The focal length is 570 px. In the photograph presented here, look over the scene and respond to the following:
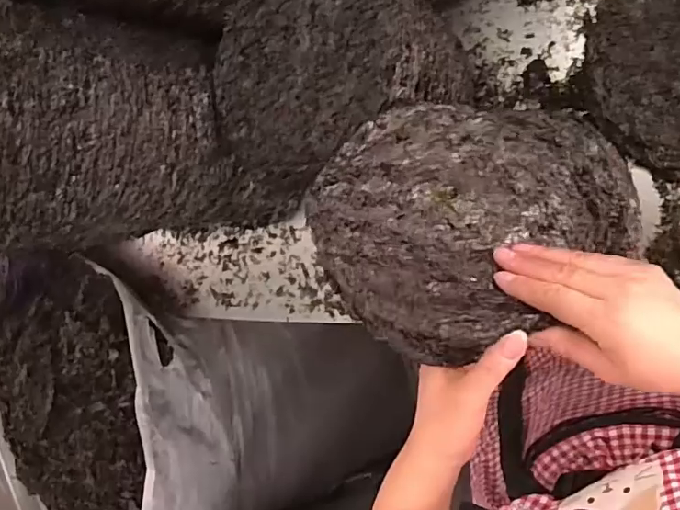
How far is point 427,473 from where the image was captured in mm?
354

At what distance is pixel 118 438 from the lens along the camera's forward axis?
2.450 feet

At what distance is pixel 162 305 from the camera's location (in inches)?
34.40

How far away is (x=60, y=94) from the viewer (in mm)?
382

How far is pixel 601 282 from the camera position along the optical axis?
310 millimetres

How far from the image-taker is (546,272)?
33.5 centimetres

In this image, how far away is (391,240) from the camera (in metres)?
0.371

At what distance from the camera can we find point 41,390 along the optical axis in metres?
0.702

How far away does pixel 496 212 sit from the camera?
1.282ft
